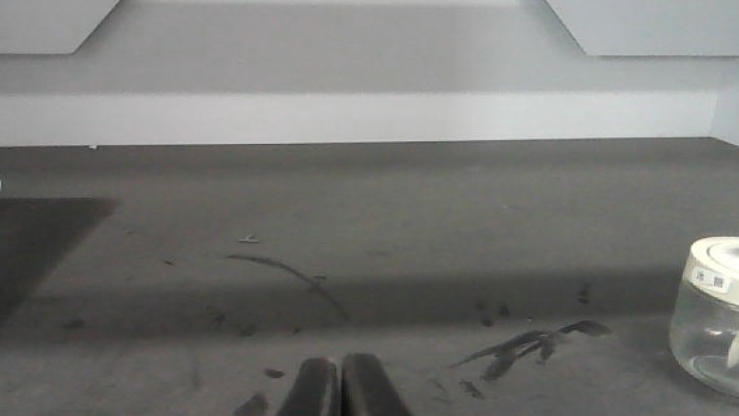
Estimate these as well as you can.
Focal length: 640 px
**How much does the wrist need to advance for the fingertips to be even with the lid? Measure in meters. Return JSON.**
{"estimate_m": 0.250}

